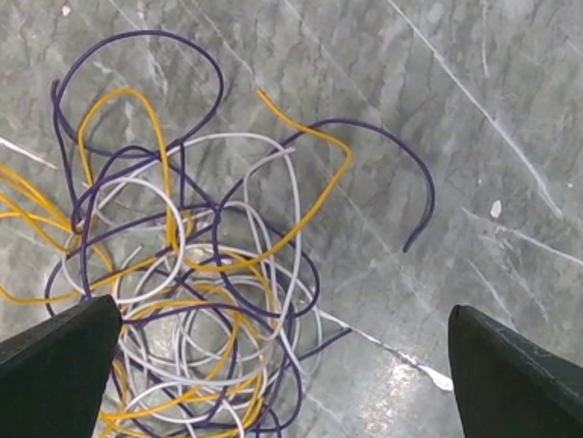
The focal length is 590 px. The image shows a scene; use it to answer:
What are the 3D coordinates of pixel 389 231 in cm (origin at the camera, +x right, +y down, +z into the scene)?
(4.8, 0.6, 28.7)

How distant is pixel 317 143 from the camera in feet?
0.941

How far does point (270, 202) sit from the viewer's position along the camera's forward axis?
287 mm

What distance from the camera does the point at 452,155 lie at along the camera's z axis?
0.286 m

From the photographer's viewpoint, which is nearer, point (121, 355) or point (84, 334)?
point (84, 334)

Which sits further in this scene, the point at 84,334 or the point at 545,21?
the point at 545,21

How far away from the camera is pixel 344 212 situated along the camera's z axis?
287mm

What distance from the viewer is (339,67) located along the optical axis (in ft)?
0.941

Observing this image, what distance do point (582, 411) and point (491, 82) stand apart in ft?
0.764

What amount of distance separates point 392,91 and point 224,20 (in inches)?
3.43

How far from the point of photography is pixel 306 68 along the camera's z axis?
0.941 ft

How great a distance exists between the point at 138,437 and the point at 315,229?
131 millimetres

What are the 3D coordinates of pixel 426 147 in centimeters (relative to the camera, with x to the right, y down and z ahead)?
(6.5, -3.4, 28.6)

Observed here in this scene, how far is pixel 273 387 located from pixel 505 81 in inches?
7.34

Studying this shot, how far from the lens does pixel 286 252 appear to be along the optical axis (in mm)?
287

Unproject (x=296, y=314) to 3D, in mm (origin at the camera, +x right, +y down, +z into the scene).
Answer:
(2, 46, 286)

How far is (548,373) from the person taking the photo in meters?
0.096

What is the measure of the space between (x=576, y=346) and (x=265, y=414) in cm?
15.6

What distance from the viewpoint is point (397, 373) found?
0.940ft

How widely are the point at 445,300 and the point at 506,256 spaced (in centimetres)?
3.7

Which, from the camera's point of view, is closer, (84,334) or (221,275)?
(84,334)
